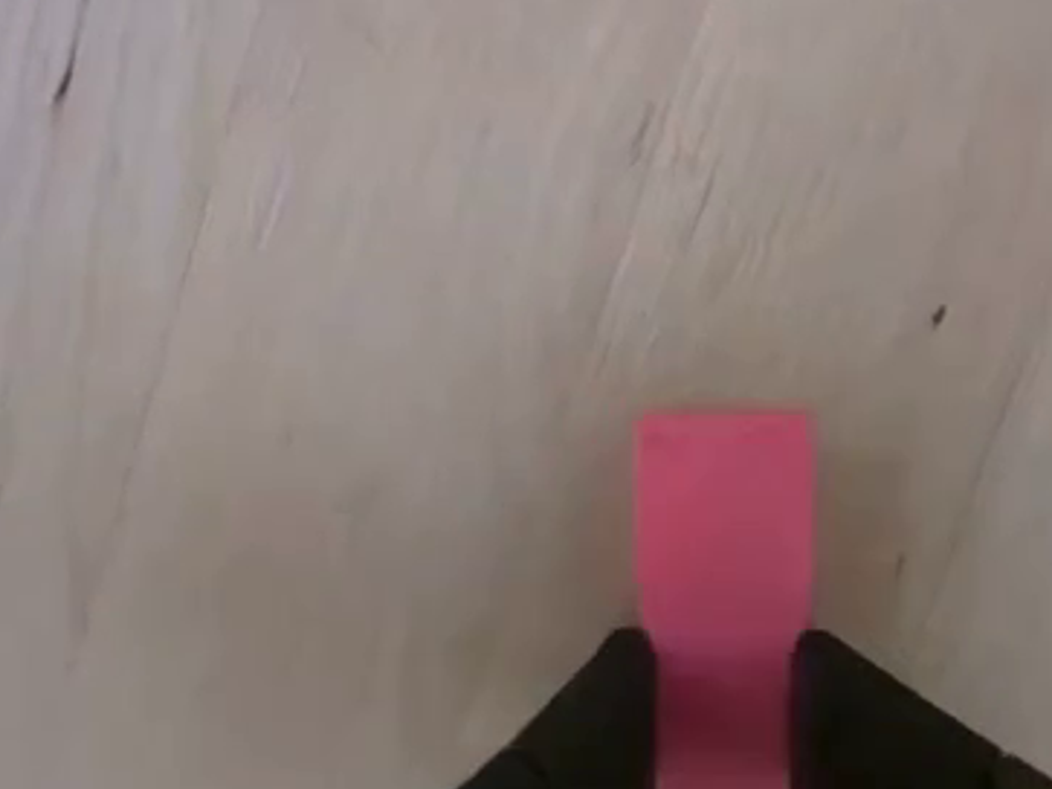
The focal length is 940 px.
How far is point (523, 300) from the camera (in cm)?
9.8
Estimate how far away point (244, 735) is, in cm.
10.3
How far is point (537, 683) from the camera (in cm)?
10.2
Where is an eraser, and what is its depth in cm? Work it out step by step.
Position in the image: (720, 596)
Endpoints: (644, 628), (807, 628)
Apparent size = 807 - 644 = 163 px
Actual size: about 1.6 cm
Depth = focal length * actual size / apparent size = 940 * 1.6 / 163 = 9.2 cm
